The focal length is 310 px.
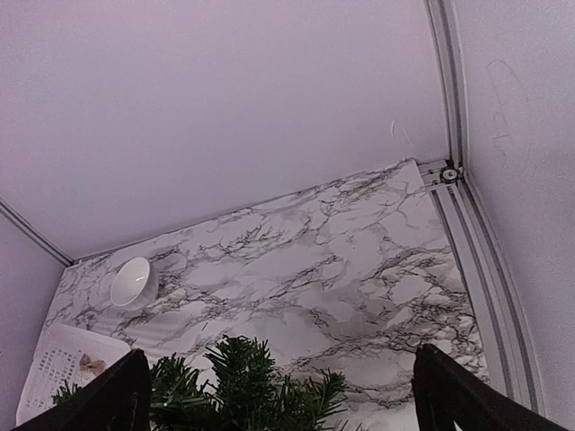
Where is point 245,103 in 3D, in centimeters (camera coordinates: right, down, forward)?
(-5.6, -18.0, 48.9)

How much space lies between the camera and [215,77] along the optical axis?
0.455 m

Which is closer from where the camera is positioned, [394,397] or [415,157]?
[394,397]

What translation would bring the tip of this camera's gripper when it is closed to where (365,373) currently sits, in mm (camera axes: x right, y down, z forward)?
(107, 152, 253)

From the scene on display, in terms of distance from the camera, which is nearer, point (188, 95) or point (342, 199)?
point (188, 95)

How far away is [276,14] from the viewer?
0.375m

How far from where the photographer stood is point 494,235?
1.316 ft

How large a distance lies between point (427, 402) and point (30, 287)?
1.128m

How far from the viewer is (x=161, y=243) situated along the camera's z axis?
722 millimetres

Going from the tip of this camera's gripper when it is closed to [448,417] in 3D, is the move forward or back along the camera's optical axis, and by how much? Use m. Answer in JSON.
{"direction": "back", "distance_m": 0.022}

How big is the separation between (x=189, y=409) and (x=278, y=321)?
0.304 m

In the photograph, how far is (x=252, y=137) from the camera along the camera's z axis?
0.539 m

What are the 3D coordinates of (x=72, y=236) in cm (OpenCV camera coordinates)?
(-65.5, 7.5, 82.8)

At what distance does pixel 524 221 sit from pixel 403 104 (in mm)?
270

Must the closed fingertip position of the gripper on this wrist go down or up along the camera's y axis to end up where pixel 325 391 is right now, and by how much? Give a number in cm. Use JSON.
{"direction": "down", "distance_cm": 7.4}

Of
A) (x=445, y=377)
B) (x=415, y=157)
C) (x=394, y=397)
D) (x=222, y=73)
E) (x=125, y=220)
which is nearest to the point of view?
(x=445, y=377)

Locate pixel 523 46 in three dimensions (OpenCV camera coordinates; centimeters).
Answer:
(21.7, -14.8, 18.8)

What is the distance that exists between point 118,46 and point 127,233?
519 millimetres

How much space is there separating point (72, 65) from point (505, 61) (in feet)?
2.120

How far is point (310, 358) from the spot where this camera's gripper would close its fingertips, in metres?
0.336

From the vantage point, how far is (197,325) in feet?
1.679

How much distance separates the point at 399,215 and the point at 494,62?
11.17 inches

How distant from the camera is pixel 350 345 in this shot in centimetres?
38.2

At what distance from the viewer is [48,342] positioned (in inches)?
26.73

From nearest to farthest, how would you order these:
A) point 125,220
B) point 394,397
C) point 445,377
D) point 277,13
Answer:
1. point 445,377
2. point 394,397
3. point 277,13
4. point 125,220

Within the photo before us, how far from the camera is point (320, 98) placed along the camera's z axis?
1.551 feet

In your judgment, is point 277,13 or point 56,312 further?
point 56,312
